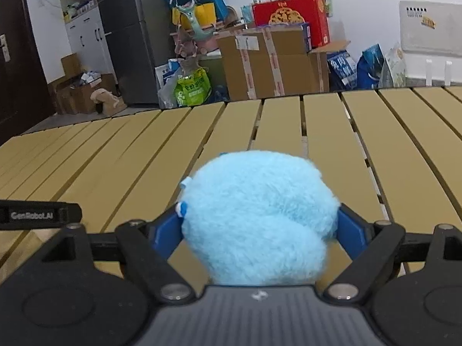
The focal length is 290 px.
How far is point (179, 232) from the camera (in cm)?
12.1
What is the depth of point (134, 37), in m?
1.907
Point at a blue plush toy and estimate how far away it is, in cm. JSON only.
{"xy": [258, 212], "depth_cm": 11.5}
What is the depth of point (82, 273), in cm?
5.5
